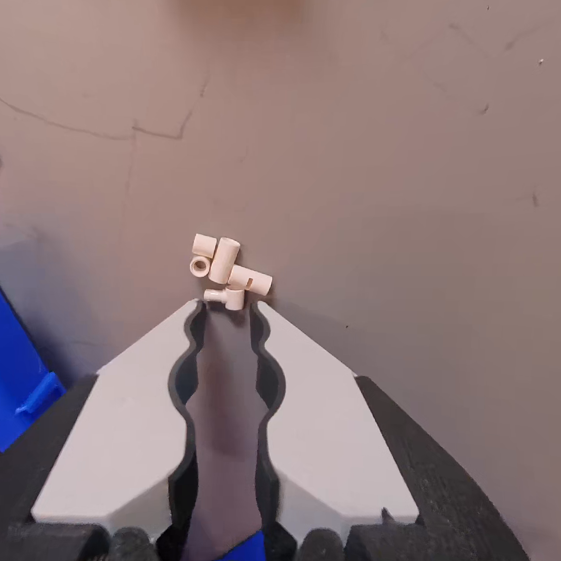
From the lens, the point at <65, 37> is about 12.2 centimeters away.
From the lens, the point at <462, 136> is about 14.5 centimeters away.
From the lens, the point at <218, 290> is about 15.1 centimeters away.
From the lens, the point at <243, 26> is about 12.7 centimeters away.
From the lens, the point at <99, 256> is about 14.2 centimeters away.
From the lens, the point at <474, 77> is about 14.0 centimeters away.
